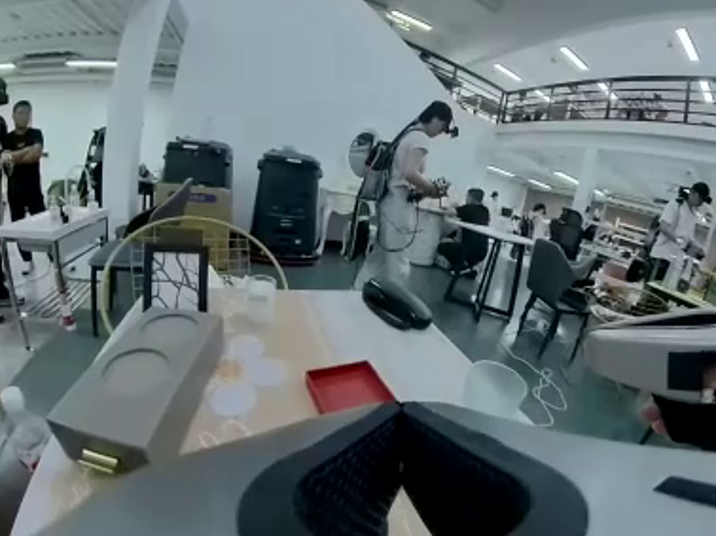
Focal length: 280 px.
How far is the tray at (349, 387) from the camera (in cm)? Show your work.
Physical size ≈ 10.7 cm
Opposite edges: (309, 393), (382, 379)
Size in pixels = sqrt((382 - 309)^2 + (393 - 379)^2) = 74 px
Distance from the camera = focal length * physical size / size in pixels = 280 * 10.7 / 74 = 40.5 cm
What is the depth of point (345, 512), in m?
0.07
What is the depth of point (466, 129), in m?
3.87
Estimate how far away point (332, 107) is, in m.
2.86
